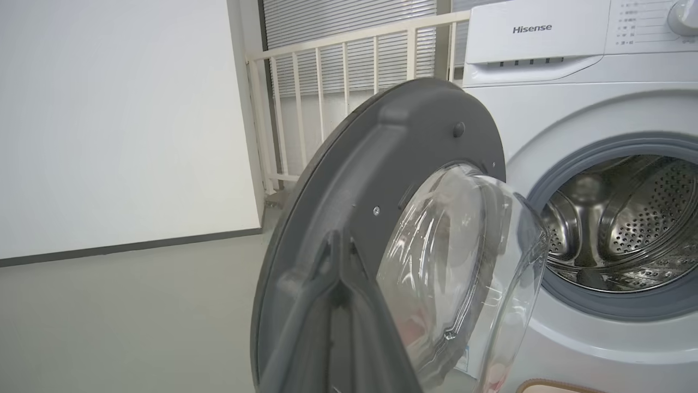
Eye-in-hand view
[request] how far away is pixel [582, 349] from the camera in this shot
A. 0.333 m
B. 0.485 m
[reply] B
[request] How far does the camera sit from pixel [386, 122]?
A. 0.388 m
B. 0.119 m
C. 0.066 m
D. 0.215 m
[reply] D
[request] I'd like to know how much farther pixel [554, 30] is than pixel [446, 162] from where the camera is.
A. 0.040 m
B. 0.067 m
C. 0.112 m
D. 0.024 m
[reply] C
